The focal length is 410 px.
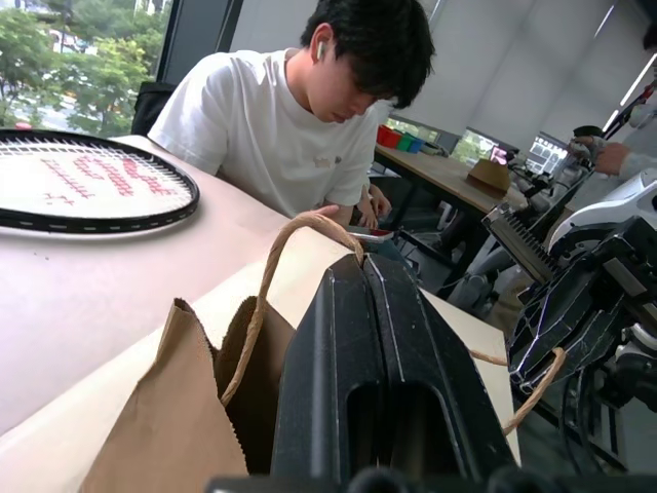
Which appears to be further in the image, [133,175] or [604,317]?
[133,175]

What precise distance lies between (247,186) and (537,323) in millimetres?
779

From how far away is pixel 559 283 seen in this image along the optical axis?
165 mm

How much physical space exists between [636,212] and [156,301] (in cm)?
40.2

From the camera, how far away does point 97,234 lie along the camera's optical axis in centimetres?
45.4

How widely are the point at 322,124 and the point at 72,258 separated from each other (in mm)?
573

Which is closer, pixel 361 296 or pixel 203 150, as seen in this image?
pixel 361 296

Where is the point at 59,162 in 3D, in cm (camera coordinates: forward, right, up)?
(56.1, -37.8, 11.9)

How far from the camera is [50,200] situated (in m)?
0.479

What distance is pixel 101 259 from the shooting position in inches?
16.81

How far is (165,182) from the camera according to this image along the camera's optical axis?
2.095 feet

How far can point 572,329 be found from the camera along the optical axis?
15.0 centimetres

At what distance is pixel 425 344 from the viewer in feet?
0.217

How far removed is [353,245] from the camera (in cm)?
10.2

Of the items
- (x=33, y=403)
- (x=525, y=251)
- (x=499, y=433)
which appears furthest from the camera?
(x=33, y=403)

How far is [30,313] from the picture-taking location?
33.1cm

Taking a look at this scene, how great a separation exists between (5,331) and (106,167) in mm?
352

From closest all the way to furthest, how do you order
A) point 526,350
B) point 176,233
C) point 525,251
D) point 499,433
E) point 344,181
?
point 499,433 → point 526,350 → point 525,251 → point 176,233 → point 344,181

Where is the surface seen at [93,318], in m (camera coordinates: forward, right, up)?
(0.358, -0.210, -0.064)

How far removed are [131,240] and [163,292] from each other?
0.304 ft

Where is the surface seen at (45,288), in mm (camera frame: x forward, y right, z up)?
(361, -255, -37)

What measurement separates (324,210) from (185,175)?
0.268 metres

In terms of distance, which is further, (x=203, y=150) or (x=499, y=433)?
(x=203, y=150)
